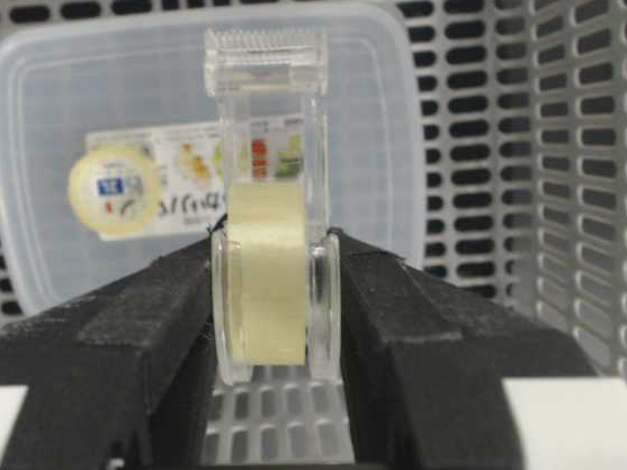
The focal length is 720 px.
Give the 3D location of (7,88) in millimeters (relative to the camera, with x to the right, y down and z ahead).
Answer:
(-150, -72, 344)

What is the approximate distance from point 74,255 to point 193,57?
11.6 cm

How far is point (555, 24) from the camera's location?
385 millimetres

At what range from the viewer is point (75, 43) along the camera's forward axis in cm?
34.0

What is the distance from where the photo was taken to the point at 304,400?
39.9 cm

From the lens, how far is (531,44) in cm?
40.4

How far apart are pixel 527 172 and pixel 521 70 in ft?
0.198

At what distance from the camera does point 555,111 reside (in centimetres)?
39.9

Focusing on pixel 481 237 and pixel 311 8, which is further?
pixel 481 237

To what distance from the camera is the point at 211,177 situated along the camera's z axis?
35.4 centimetres

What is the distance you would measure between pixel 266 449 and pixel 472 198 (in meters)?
0.195

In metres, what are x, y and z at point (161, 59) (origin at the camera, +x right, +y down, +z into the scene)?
(-0.074, -0.086, 0.345)

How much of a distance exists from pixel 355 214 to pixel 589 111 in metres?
0.134

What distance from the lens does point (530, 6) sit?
0.399 m

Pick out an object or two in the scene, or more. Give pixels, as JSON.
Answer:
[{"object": "tape dispenser", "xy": [270, 234]}]

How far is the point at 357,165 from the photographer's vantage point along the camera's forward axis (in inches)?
14.11

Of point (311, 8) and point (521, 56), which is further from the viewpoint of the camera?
point (521, 56)
